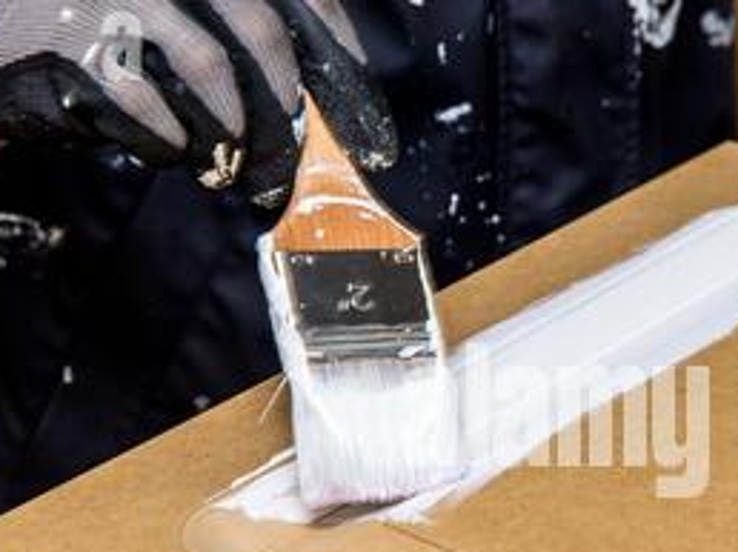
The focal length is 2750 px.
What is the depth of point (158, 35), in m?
0.950
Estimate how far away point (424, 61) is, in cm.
112.4
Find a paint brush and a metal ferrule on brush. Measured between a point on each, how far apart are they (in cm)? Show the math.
Paint brush: pixel (358, 338), depth ≈ 88.3 cm
Metal ferrule on brush: pixel (361, 304), depth ≈ 89.3 cm
Difference in the image plane ≈ 1.2 cm
Depth difference = 89.3 - 88.3 = 1.0 cm
Distance = √(difference in the image plane² + depth difference²) = √(1.2² + 1.0²) = 1.6 cm
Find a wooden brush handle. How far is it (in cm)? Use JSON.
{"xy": [336, 201], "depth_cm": 91.7}
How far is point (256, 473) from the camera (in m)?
0.898
